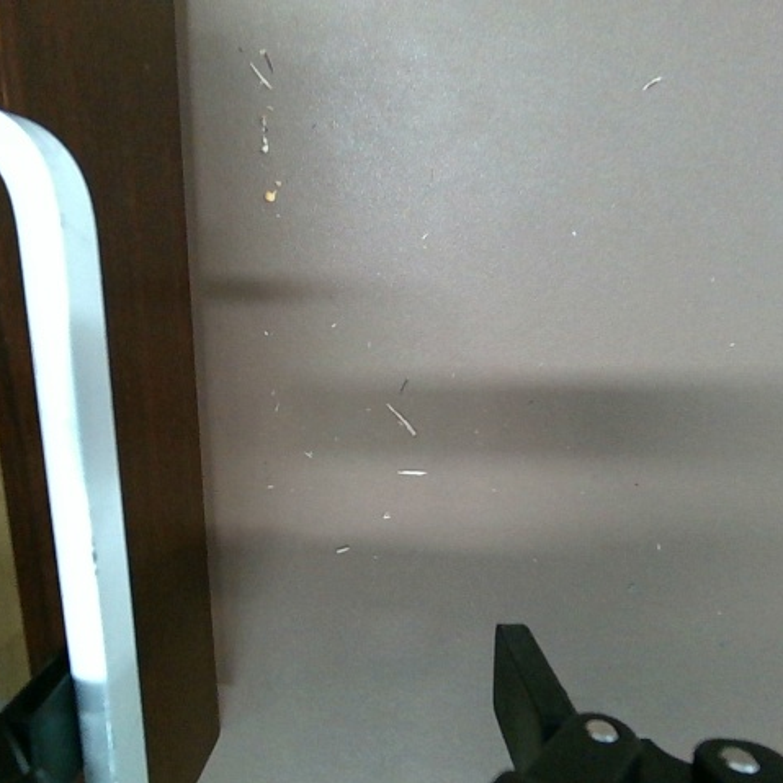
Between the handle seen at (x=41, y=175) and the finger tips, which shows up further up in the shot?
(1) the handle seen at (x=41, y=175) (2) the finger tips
1
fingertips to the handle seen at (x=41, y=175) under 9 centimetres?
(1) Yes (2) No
2
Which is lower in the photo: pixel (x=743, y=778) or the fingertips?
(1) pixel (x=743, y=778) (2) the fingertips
1
